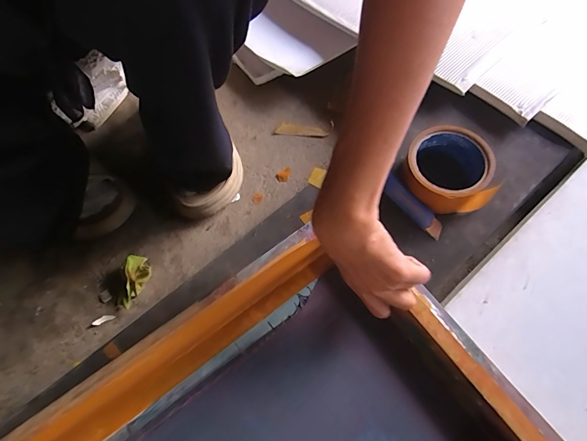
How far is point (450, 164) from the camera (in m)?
0.380
